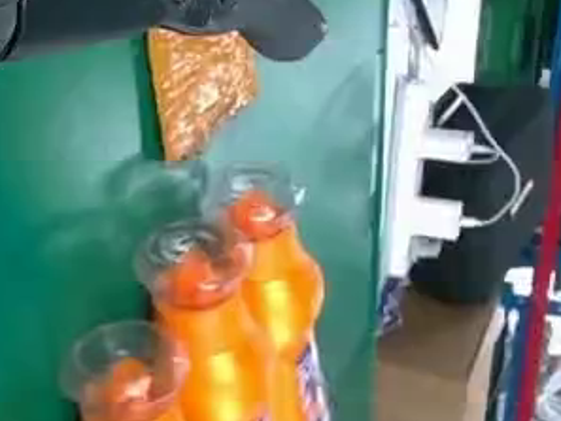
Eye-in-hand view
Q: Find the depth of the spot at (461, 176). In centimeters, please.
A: 100 cm
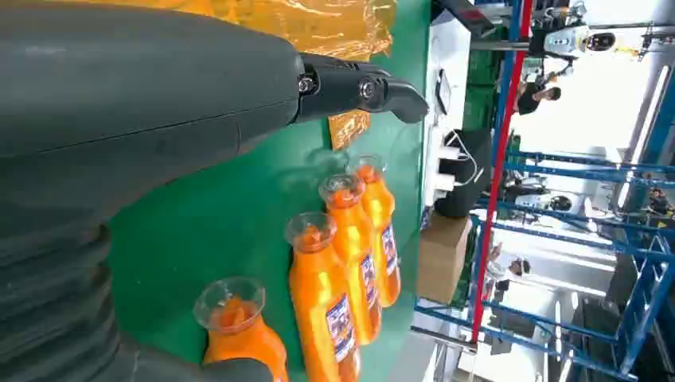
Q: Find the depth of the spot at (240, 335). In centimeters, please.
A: 31 cm
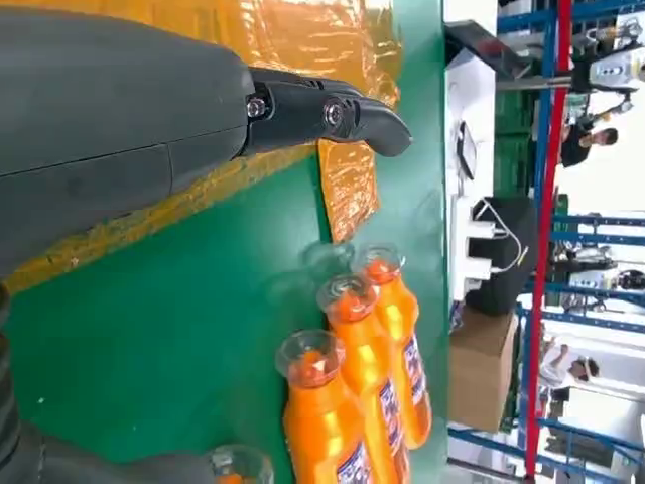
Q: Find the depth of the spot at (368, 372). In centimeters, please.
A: 45 cm
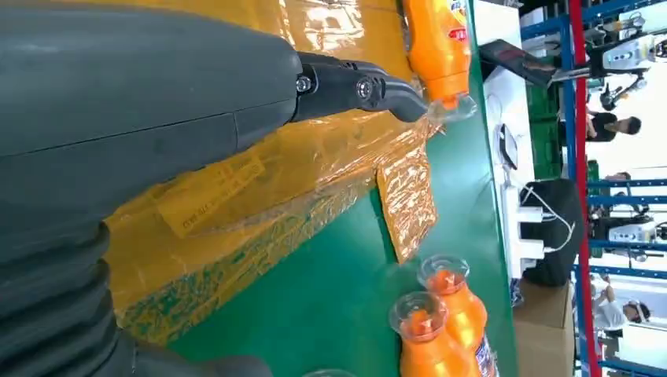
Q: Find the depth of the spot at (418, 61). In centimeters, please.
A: 42 cm
